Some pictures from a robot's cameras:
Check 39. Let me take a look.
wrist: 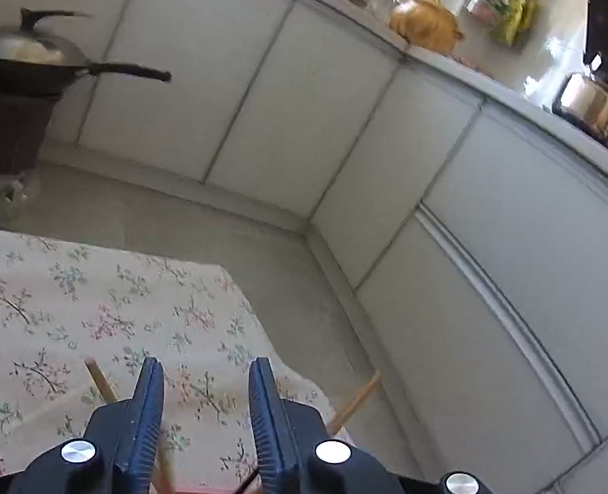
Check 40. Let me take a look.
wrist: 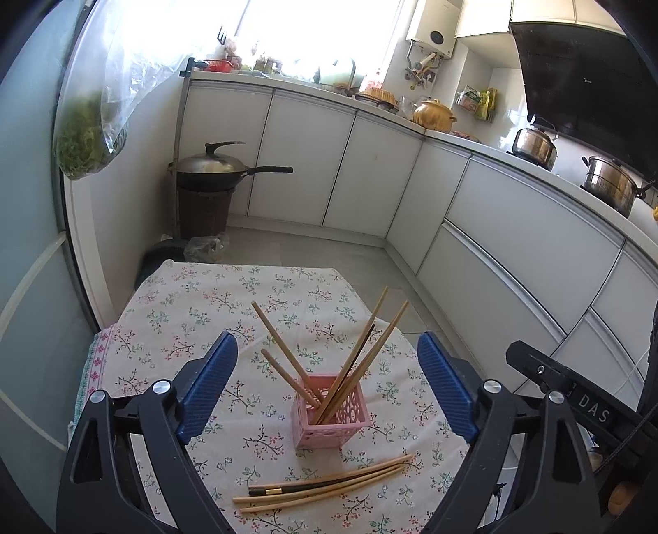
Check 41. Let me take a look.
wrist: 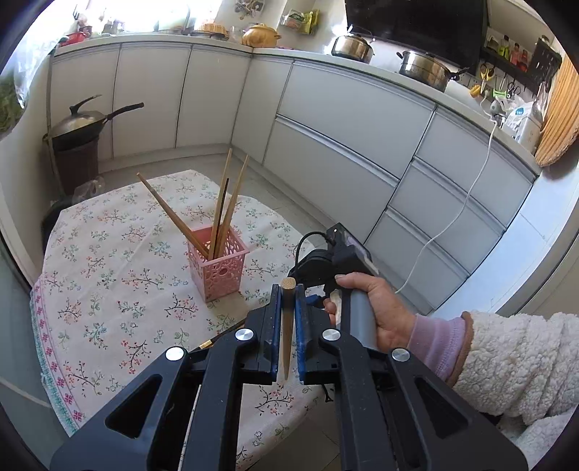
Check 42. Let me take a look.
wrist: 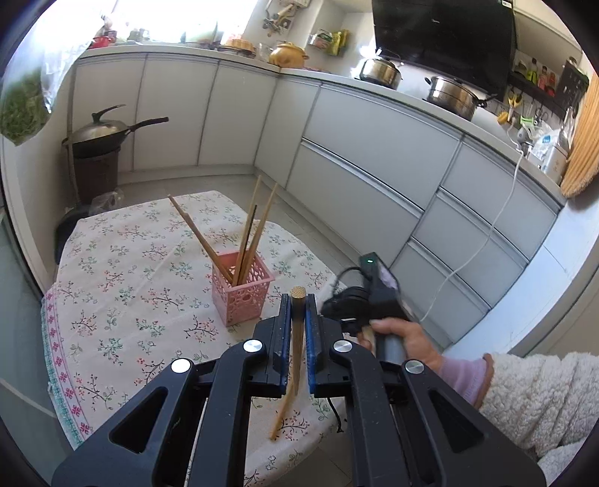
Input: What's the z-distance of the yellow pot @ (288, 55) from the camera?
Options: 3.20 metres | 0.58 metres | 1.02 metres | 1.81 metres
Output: 1.02 metres
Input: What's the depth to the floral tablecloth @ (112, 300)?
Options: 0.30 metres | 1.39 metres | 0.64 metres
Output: 0.30 metres
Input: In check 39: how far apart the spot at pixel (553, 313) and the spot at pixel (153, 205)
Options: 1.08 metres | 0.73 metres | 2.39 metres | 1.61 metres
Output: 1.08 metres
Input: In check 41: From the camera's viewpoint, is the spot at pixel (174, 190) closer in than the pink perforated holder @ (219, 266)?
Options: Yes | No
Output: No
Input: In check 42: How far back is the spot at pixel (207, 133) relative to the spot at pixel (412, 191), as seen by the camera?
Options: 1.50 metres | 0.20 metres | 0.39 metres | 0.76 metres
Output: 0.39 metres
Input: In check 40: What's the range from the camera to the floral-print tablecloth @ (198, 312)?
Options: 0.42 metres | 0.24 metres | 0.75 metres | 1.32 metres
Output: 0.42 metres
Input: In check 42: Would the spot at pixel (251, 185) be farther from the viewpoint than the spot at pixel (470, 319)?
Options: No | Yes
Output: Yes
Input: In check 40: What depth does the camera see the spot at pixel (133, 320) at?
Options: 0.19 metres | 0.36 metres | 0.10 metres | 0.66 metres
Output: 0.36 metres
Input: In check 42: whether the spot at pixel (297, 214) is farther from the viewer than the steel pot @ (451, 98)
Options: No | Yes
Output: Yes
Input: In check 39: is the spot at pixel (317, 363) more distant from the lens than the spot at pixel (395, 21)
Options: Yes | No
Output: No
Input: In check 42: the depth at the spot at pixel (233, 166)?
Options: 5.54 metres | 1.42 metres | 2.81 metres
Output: 1.42 metres
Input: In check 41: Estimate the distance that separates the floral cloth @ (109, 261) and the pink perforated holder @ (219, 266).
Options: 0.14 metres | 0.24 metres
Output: 0.24 metres
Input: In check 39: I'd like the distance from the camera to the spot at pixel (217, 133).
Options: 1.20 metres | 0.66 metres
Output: 1.20 metres
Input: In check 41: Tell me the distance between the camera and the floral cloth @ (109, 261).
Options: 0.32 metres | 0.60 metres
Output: 0.32 metres
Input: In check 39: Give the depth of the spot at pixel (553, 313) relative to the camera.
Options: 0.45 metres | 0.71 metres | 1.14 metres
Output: 0.71 metres
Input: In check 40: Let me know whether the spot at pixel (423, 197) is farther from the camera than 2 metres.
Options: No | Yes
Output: No
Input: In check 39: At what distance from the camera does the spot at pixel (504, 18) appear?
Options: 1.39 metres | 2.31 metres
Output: 1.39 metres
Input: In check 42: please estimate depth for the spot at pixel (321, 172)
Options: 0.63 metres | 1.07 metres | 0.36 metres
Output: 1.07 metres
